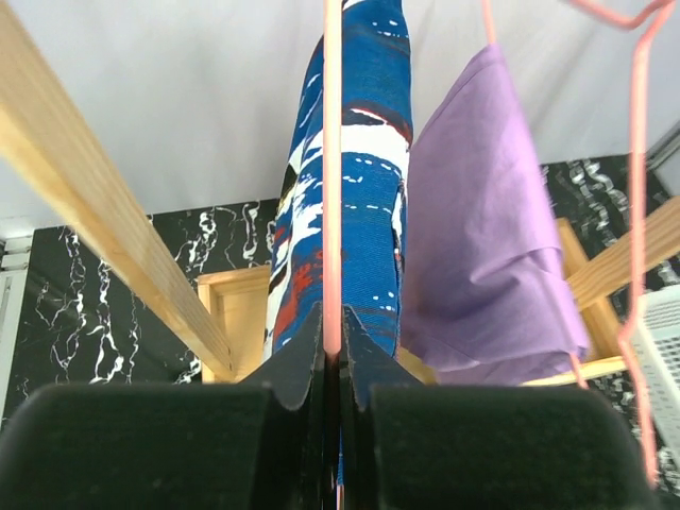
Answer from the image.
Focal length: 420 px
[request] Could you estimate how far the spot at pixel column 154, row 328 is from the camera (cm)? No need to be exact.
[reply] 59
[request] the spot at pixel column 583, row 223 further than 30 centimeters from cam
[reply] yes
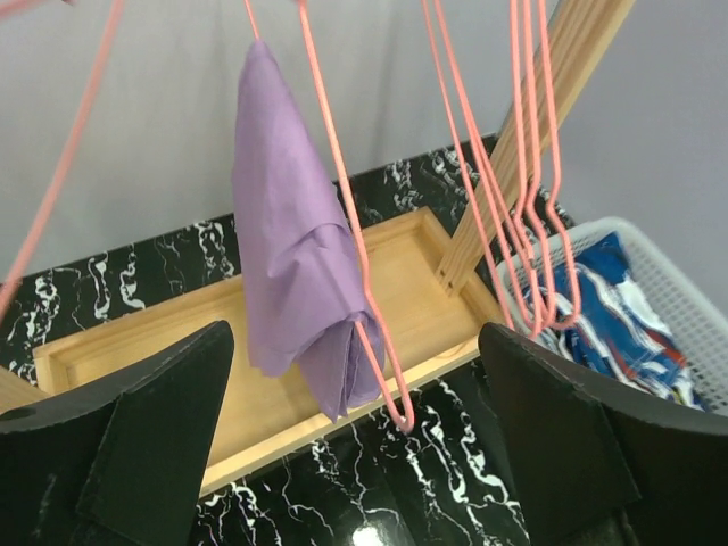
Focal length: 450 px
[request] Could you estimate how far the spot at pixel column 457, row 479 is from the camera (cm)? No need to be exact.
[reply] 55
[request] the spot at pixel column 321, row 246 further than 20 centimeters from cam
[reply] yes
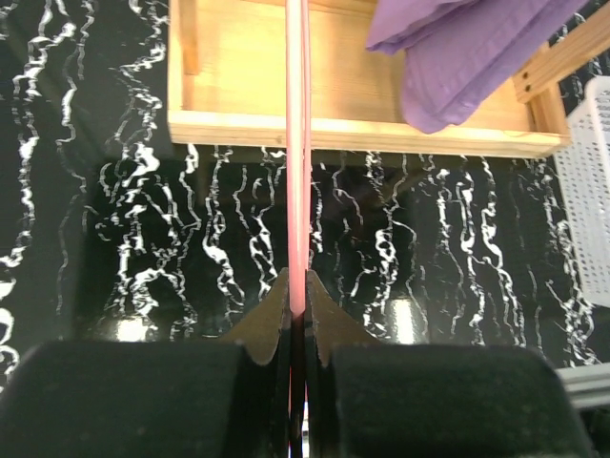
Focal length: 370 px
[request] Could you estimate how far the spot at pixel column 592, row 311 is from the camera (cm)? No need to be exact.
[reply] 55
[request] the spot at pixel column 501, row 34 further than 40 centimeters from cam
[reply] no
